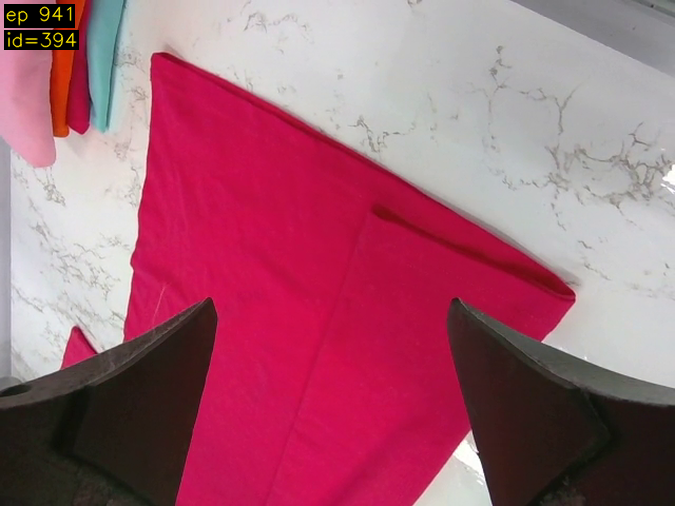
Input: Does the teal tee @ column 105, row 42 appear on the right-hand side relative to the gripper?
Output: Nope
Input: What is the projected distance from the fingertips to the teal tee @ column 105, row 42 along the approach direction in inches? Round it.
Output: 11
